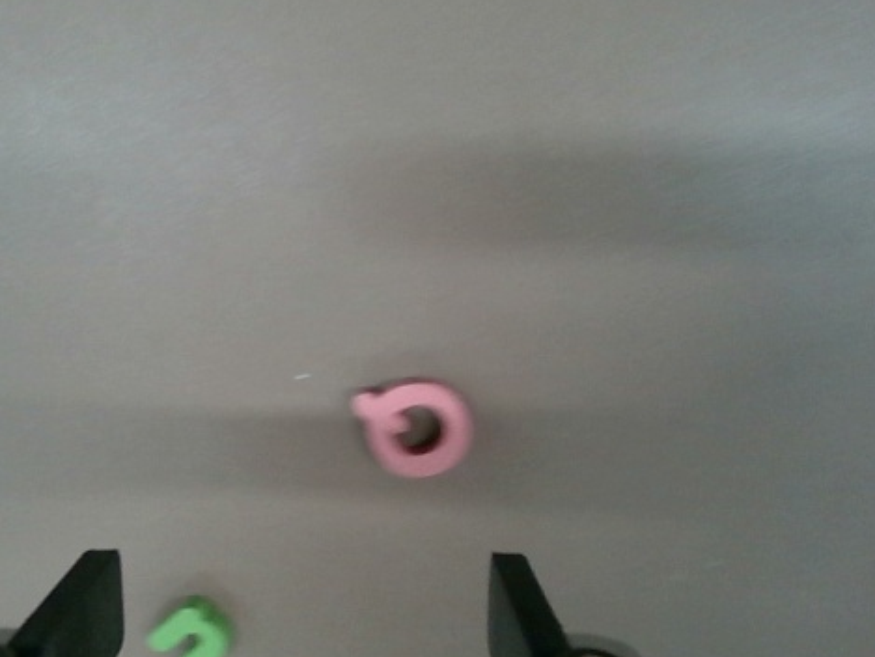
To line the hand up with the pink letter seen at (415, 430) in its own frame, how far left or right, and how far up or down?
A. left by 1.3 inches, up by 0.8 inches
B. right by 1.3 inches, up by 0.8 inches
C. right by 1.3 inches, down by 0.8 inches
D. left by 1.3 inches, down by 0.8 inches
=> B
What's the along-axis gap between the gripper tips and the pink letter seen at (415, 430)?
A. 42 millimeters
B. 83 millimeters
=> B
